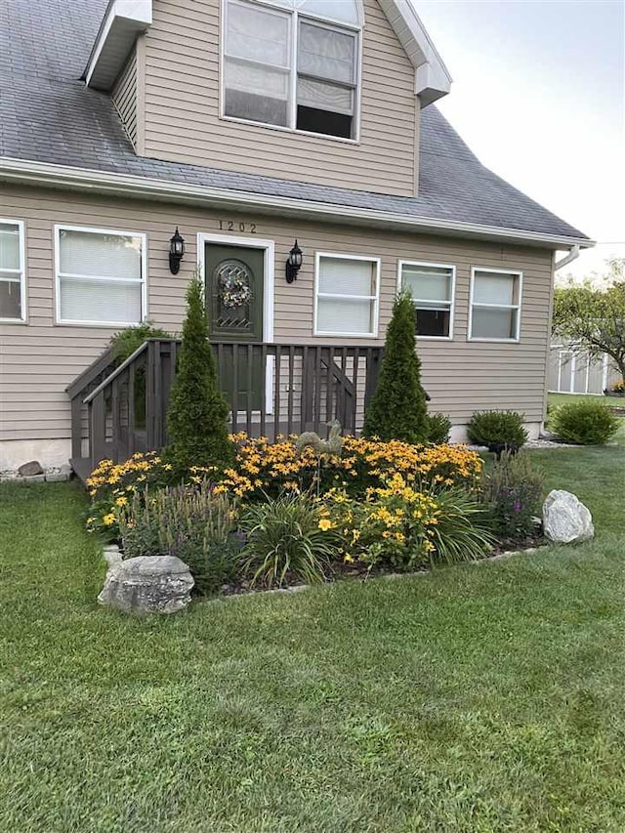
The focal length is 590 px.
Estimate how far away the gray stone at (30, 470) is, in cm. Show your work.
Endpoints: (17, 473), (43, 468)
Real size ≈ 27.3 cm
Size in pixels = √((43 - 17)² + (473 - 468)²) = 26 px
Depth = focal length × real size / size in pixels = 590 × 27.3 / 26 = 619.5 cm
